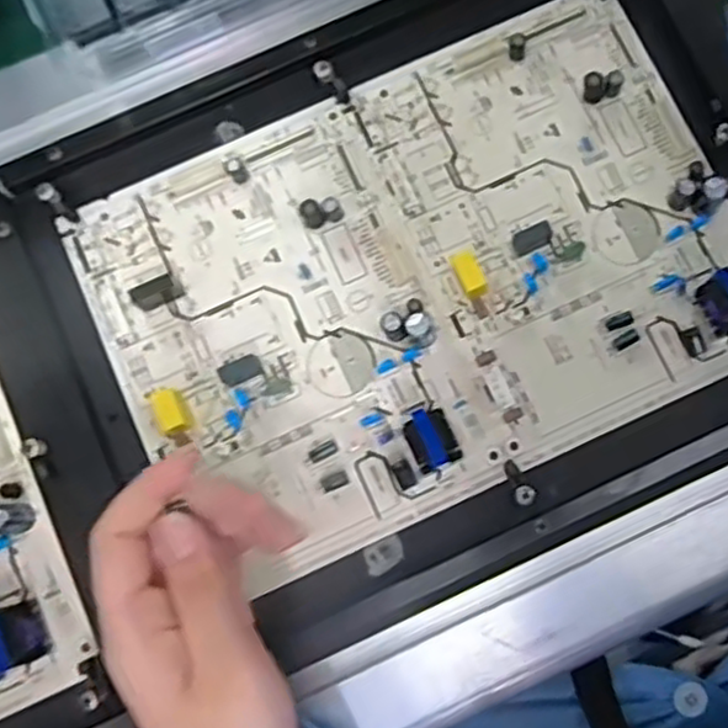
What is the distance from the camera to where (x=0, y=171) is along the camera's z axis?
404 mm

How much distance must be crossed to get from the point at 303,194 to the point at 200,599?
196 millimetres

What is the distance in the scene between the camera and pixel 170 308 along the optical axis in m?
0.39

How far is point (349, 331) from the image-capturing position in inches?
14.92

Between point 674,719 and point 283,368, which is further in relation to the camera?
point 674,719

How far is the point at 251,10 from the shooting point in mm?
390

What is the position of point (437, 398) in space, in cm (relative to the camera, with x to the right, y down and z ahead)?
(3.4, 1.6, 36.7)

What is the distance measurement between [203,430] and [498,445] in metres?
0.13

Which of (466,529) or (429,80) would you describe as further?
(429,80)

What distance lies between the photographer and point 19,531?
1.247ft

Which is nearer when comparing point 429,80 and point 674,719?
point 429,80

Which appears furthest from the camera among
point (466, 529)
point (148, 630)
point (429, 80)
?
point (429, 80)

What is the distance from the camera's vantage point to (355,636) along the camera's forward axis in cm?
34.9

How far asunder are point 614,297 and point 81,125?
0.852 ft

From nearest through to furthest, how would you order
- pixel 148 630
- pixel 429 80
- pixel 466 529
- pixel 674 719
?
pixel 148 630, pixel 466 529, pixel 429 80, pixel 674 719

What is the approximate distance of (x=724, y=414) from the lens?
0.34 metres

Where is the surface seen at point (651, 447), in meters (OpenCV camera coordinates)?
(0.128, 0.037, 0.350)

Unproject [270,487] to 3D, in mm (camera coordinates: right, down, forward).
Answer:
(-41, 55, 368)

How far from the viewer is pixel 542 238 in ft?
1.20

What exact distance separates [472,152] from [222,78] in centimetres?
12.4

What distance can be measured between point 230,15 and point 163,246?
0.11 meters

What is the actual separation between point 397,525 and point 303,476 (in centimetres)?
4.7

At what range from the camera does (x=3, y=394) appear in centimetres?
39.6
